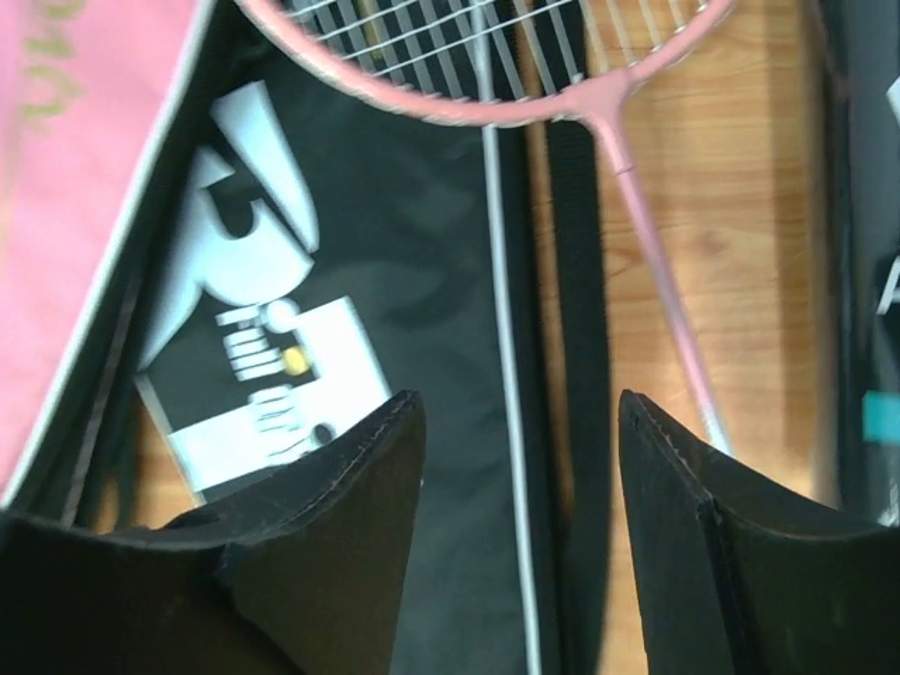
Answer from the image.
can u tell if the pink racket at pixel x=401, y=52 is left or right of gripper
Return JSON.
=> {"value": "left"}
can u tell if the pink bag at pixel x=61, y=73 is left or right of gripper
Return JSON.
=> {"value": "left"}
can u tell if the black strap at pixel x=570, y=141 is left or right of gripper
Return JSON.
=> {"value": "right"}
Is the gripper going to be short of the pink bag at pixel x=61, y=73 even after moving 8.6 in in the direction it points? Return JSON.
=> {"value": false}
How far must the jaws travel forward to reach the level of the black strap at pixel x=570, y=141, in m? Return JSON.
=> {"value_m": 0.113}
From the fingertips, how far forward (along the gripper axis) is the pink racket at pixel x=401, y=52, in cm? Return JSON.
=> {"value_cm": 13.2}
